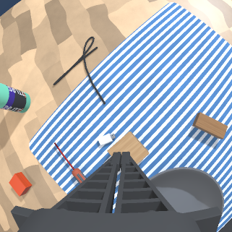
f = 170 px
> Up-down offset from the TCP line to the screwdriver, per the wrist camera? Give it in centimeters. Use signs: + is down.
8.1
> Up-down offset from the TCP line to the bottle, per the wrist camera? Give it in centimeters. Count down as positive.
-5.1
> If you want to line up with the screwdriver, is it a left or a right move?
left
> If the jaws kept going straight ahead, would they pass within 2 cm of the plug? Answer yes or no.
No.
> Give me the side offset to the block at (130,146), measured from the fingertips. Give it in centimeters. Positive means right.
0.7
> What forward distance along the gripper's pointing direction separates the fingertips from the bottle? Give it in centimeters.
8.9
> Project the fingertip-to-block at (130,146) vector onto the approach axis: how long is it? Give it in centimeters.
9.0
